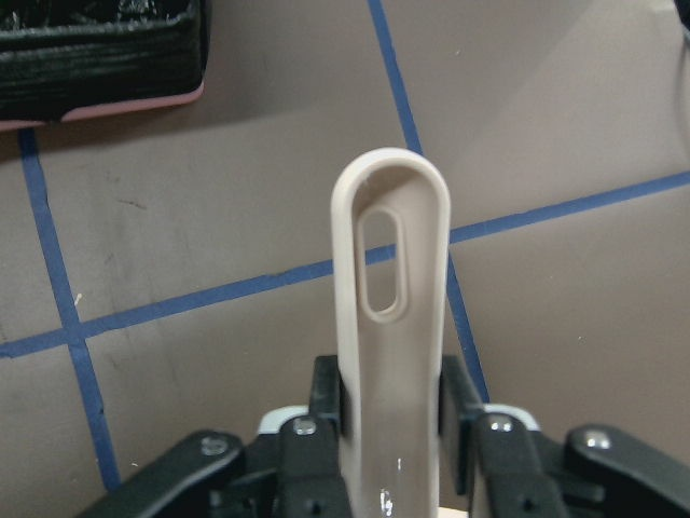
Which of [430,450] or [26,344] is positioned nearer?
[430,450]

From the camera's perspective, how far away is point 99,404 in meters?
0.303

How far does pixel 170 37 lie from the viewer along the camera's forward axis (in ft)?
0.767

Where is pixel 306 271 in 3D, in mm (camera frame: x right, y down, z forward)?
(-31, 9, 328)

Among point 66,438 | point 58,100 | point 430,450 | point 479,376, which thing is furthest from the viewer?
point 479,376

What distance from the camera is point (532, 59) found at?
36.5 centimetres

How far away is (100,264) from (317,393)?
233 millimetres

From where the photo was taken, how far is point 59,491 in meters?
0.296

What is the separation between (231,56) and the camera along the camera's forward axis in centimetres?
33.1

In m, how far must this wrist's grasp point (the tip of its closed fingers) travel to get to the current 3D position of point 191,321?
0.192

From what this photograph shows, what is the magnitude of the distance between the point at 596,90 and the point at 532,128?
62mm

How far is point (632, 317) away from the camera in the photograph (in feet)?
1.187

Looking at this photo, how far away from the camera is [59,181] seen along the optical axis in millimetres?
308

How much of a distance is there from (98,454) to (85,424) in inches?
0.77

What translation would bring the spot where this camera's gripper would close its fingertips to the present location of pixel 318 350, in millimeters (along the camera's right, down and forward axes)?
(-34, 21, 166)

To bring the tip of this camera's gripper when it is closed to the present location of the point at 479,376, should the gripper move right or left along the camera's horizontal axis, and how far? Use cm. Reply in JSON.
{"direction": "right", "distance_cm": 7.3}

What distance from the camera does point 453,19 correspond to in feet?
1.174

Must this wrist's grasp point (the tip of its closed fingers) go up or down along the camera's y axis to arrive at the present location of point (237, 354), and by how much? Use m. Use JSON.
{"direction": "down", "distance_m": 0.022}

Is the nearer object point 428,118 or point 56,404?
point 56,404

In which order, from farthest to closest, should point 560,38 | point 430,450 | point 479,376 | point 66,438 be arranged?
point 560,38, point 479,376, point 66,438, point 430,450

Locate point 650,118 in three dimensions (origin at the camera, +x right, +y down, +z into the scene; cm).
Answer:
(22.3, -10.5, 37.7)

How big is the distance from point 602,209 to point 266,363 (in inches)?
10.23

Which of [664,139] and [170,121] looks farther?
[664,139]

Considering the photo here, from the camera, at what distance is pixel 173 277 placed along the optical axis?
31.5cm

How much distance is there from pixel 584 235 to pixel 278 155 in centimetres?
22.3

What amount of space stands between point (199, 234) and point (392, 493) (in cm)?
21.1

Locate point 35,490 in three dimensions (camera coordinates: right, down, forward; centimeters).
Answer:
(-18.7, 13.6, 29.3)
